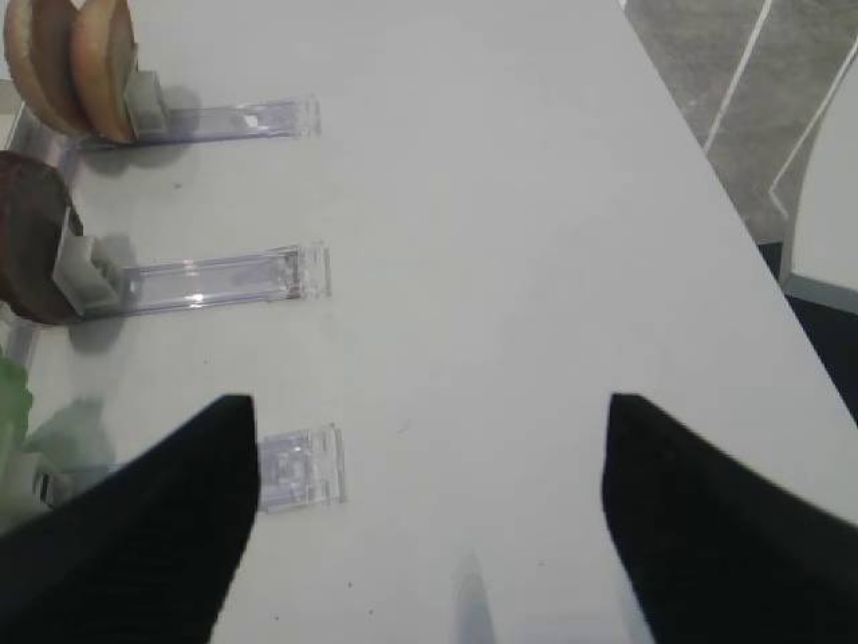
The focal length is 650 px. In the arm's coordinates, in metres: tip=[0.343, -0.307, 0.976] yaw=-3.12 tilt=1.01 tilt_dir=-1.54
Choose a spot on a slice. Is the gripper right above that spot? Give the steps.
Slice: at (36, 27)
Going straight down, the gripper lands at: (430, 625)
Offset right in the picture: about -0.194 m
Offset up in the picture: about 0.246 m
Picture right, in the arm's axes = (cos(yaw), sin(yaw)) = (cos(-3.12), sin(-3.12)) = (-1.000, -0.022)
Picture up, in the arm's axes = (-sin(yaw), cos(yaw)) = (0.022, -1.000)
Move = offset right * picture right + offset up * picture up = -0.194 * (-1.000, -0.022) + 0.246 * (0.022, -1.000) = (0.199, -0.242) m
Target = tip + move = (0.343, -0.307) + (0.199, -0.242) = (0.542, -0.549) m
Distance to move = sqrt(0.199^2 + (-0.242)^2) = 0.313 m
Lined up (within 0.02 m)? 0.313 >= 0.02, so no
